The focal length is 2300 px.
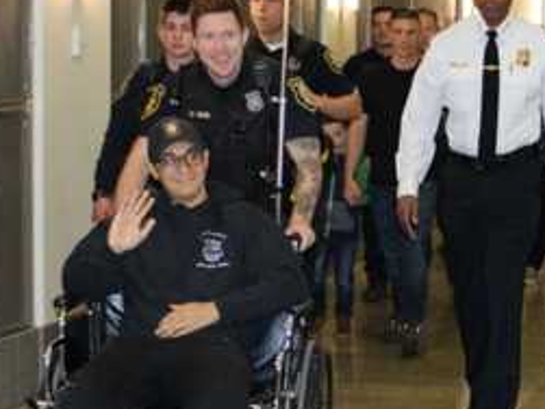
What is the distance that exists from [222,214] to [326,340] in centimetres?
465

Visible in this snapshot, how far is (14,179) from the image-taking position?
28.8 ft

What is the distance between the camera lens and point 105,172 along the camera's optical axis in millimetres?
7288

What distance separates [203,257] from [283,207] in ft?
3.39

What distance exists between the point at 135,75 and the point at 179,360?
169cm

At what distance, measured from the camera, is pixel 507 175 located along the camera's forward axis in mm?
7352

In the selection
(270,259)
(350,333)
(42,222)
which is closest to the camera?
(270,259)

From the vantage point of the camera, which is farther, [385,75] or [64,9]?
[385,75]

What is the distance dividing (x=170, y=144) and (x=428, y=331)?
527 cm

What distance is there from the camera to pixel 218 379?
579 centimetres

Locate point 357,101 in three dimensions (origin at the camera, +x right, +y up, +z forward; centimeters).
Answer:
(32, 39, 864)

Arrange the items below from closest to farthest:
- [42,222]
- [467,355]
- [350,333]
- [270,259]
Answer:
1. [270,259]
2. [467,355]
3. [42,222]
4. [350,333]

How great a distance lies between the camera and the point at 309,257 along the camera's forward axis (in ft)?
25.4

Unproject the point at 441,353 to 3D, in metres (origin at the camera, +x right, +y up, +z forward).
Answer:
(0.77, -0.67, 10.38)

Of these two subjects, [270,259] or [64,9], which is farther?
[64,9]

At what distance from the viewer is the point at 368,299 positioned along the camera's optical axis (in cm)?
1259

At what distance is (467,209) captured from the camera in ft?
24.3

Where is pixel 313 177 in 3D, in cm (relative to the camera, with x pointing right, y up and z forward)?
(12, 8, 695)

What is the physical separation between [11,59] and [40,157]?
441 millimetres

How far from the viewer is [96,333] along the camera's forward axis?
6.32 meters

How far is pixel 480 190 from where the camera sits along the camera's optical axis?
7.37 meters

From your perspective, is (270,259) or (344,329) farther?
(344,329)

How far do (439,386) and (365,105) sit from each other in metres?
2.37
